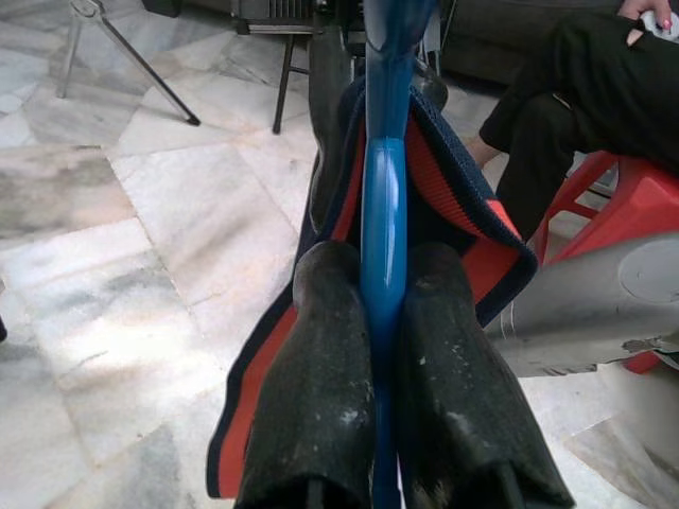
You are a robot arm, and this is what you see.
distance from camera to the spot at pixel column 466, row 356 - 6 cm
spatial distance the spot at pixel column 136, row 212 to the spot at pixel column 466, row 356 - 107 cm
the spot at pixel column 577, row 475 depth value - 86 cm
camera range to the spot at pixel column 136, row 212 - 100 cm
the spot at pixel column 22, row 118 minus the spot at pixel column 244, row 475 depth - 107 cm
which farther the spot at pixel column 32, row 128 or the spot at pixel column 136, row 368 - The spot at pixel column 32, row 128
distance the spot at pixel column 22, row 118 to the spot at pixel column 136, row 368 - 82 cm
